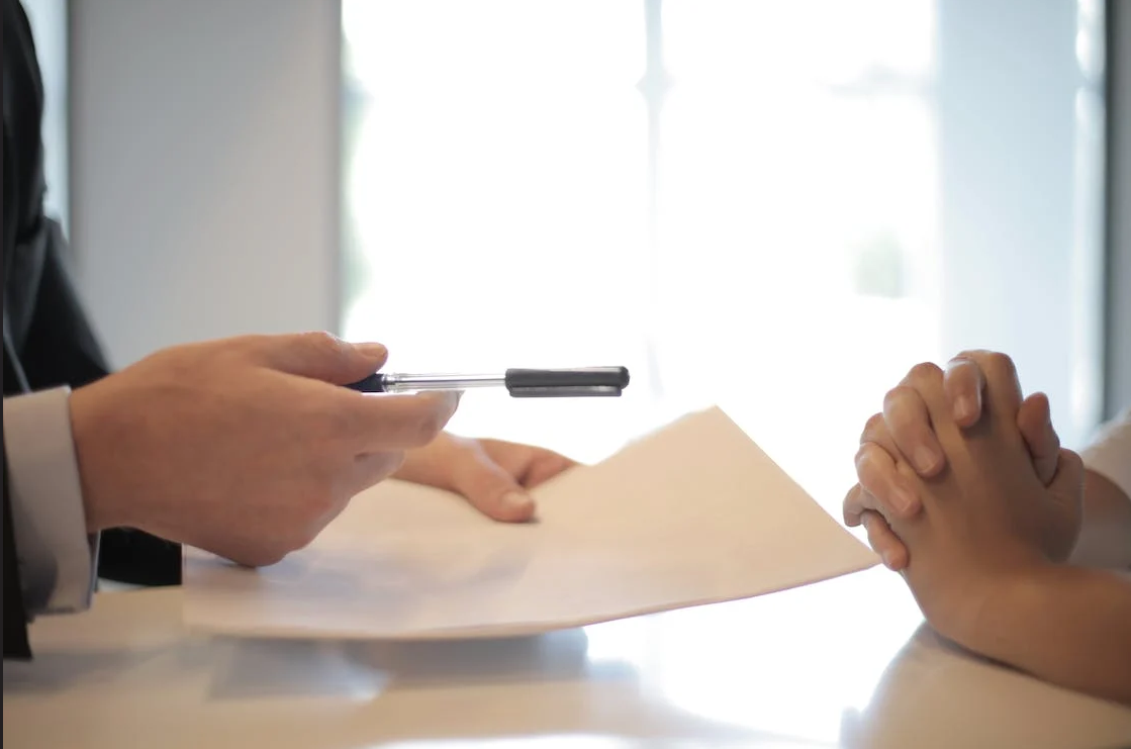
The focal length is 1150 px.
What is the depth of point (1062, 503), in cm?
45.8
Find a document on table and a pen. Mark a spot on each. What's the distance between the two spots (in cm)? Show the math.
Document on table: at (552, 561), depth ~ 45.6 cm
Pen: at (509, 380), depth ~ 47.3 cm
Gap across the image ~ 7.4 cm
Depth gap = 47.3 - 45.6 = 1.7 cm
Distance = sqrt(gap across the image**2 + depth gap**2) = sqrt(7.4**2 + 1.7**2) = 7.6 cm
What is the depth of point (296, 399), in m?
0.421
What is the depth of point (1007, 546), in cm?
43.3
